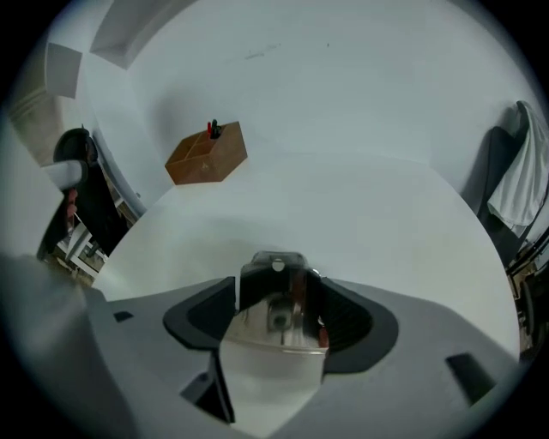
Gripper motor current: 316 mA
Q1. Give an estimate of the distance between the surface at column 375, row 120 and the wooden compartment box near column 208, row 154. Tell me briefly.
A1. Approximately 0.416 m.

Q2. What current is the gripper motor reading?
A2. 316 mA

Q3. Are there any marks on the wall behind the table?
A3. Yes, the mostly plain white wall has a faint dark smudge and a small dark spot.

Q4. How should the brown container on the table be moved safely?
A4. Grip it firmly by its sides and keep it upright so the things inside don't fall out.

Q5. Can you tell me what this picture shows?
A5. A wide-angle view past a gripper shows a white table against a white wall, with a brown compartment box on it, a person dressed in dark clothes to the left and pale cloth hanging to the right.

